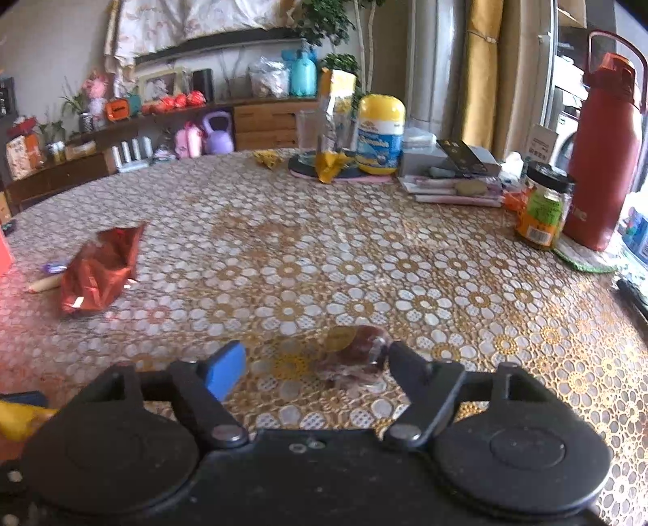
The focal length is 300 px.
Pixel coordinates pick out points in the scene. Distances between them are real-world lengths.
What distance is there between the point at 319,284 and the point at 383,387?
3.69 inches

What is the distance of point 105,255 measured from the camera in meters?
0.186

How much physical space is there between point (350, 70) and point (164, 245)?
4.923 ft

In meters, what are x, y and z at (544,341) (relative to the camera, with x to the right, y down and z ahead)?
(0.166, 0.049, 0.173)

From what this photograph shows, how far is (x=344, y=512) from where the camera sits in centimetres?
3.8

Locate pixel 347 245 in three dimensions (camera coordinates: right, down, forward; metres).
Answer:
(0.025, -0.026, 0.263)

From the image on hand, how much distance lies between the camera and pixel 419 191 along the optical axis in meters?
0.355

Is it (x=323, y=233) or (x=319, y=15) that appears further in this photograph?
(x=319, y=15)

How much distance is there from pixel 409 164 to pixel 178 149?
145.2 cm

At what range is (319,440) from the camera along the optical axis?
0.057m

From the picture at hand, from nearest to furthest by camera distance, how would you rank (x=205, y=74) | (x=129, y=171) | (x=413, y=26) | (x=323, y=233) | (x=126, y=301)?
(x=126, y=301), (x=323, y=233), (x=129, y=171), (x=413, y=26), (x=205, y=74)

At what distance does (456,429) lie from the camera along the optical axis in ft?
0.179

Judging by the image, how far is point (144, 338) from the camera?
0.583ft

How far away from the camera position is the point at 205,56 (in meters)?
1.342

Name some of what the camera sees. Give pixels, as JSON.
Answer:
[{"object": "small brown clear-wrapped snack", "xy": [357, 356]}]

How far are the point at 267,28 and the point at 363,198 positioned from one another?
153.9cm

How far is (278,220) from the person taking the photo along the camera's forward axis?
299mm

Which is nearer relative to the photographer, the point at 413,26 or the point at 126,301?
the point at 126,301
